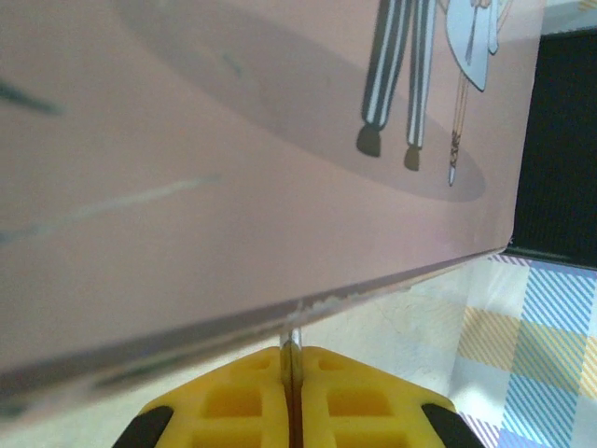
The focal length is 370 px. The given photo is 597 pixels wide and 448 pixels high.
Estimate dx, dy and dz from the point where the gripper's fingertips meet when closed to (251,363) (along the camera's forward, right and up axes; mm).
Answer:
(-15, -10, 6)

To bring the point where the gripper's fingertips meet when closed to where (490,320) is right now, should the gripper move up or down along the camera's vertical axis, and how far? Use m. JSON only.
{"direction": "down", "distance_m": 0.128}

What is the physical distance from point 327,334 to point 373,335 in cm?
7.6

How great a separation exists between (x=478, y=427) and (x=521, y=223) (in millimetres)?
357

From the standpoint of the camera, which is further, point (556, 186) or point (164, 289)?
point (556, 186)

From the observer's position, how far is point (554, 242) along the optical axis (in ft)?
1.459

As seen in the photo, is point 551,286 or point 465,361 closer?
point 551,286

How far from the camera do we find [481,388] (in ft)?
1.988

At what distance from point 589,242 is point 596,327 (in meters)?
0.210

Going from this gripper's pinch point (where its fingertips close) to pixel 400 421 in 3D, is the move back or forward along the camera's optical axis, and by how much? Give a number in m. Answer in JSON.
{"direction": "back", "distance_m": 0.035}

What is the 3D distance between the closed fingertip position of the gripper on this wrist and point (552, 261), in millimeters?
483

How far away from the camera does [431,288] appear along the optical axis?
0.401 m

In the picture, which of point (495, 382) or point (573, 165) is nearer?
point (573, 165)

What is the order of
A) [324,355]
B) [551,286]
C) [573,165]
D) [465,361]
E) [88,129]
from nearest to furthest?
[88,129] → [324,355] → [573,165] → [551,286] → [465,361]

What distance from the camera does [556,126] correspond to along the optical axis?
46.1cm

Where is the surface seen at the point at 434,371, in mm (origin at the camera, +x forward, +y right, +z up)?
(474, 184, -190)

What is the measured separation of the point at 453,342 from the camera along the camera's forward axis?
55.3 cm

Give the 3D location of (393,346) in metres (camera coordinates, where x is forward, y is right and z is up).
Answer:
(0.326, 0.089, -0.108)

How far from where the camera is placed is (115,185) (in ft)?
0.114

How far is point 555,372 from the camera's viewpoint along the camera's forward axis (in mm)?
558

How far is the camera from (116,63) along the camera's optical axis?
0.110ft

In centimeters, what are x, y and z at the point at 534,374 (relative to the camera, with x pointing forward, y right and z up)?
(57.1, 38.1, -23.6)

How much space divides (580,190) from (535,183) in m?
0.047

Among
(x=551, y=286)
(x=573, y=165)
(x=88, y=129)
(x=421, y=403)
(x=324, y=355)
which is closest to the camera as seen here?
(x=88, y=129)

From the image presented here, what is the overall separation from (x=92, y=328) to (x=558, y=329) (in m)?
0.707

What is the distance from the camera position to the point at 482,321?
0.628 m

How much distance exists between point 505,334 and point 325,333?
0.524m
